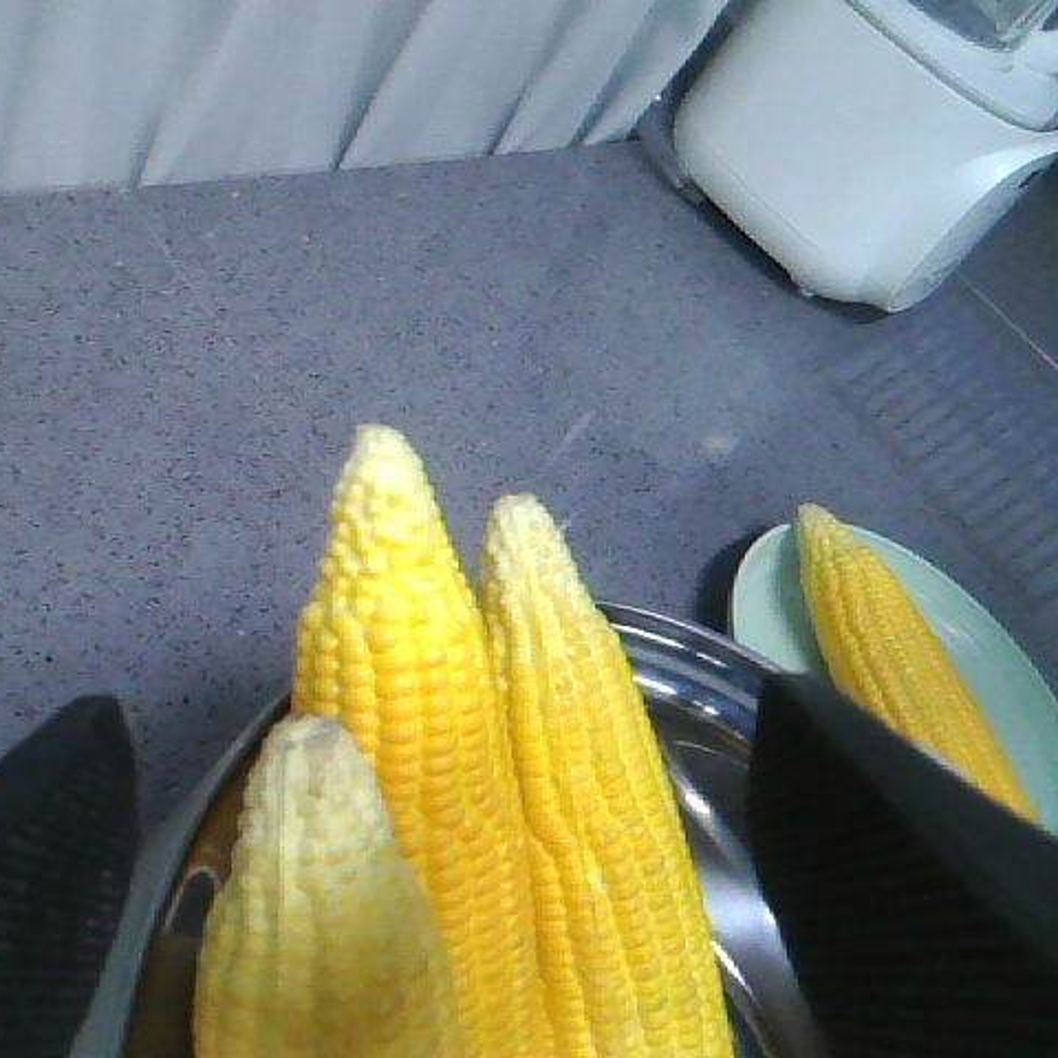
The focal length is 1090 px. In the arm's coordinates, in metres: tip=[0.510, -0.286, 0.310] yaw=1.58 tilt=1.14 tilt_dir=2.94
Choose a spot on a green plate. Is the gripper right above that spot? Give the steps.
Green plate: at (770, 627)
Spot straight below the gripper: (257, 933)
Gap right in the picture: about 0.287 m
Gap up in the picture: about 0.234 m
Picture right, in the arm's axes = (cos(yaw), sin(yaw)) = (cos(1.58), sin(1.58)) = (-0.009, 1.000)
Picture up, in the arm's axes = (-sin(yaw), cos(yaw)) = (-1.000, -0.009)
Move = gap right * picture right + gap up * picture up = 0.287 * (-0.009, 1.000) + 0.234 * (-1.000, -0.009) = (-0.237, 0.285) m
New position = tip + move = (0.510, -0.286) + (-0.237, 0.285) = (0.273, -0.001) m
Distance to move = sqrt((-0.237)^2 + 0.285^2) = 0.371 m
Lined up (within 0.02 m)? 0.371 >= 0.02, so no
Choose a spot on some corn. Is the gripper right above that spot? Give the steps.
Corn: at (624, 926)
Spot straight below the gripper: (257, 933)
Gap right in the picture: about 0.100 m
Gap up in the picture: about 0.031 m
Picture right, in the arm's axes = (cos(yaw), sin(yaw)) = (cos(1.58), sin(1.58)) = (-0.009, 1.000)
Picture up, in the arm's axes = (-sin(yaw), cos(yaw)) = (-1.000, -0.009)
Move = gap right * picture right + gap up * picture up = 0.100 * (-0.009, 1.000) + 0.031 * (-1.000, -0.009) = (-0.032, 0.100) m
New position = tip + move = (0.510, -0.286) + (-0.032, 0.100) = (0.478, -0.186) m
Distance to move = sqrt((-0.032)^2 + 0.100^2) = 0.105 m
Lined up (within 0.02 m)? 0.105 >= 0.02, so no
